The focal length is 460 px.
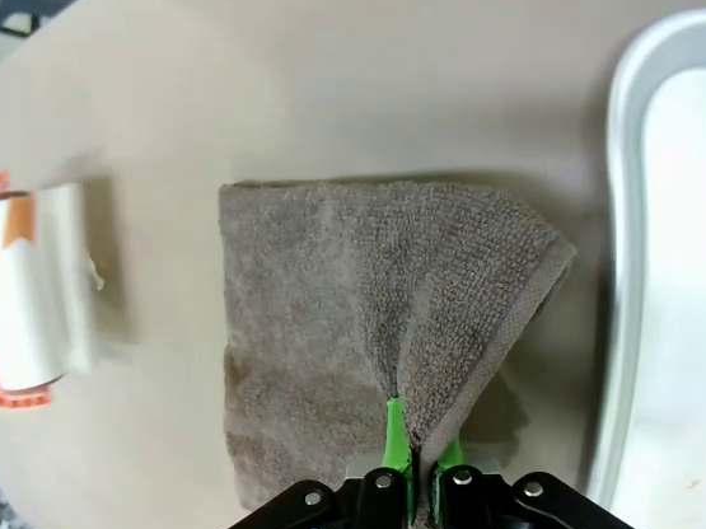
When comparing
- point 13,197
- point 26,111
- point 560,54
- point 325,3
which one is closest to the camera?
point 560,54

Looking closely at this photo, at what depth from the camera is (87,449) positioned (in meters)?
0.330

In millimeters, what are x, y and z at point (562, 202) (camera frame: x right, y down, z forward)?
(77, -23, 157)

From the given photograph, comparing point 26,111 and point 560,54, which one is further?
point 26,111

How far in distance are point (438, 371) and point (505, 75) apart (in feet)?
0.360

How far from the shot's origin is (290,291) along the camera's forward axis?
18.5cm

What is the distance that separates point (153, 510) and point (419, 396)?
29.0cm

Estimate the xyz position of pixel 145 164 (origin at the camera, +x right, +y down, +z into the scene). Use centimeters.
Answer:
(-11.4, -5.7, 23.7)

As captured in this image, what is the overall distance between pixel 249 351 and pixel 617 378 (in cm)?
15.3

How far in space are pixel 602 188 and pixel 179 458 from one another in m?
0.283

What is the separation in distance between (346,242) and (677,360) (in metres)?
0.136

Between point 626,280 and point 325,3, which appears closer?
point 626,280

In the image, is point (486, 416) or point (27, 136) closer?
point (486, 416)

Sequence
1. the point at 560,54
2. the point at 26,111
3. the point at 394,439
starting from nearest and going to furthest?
1. the point at 394,439
2. the point at 560,54
3. the point at 26,111

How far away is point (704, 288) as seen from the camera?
0.455 feet

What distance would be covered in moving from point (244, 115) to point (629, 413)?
0.210 metres

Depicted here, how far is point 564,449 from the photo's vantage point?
170mm

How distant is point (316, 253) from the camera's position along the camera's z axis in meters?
0.175

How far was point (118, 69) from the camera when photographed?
235 millimetres

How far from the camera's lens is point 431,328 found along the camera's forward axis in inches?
5.25

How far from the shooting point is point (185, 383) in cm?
25.4

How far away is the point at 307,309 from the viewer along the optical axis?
0.593ft

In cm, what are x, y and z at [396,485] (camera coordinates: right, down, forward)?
(1.0, 5.0, 9.8)
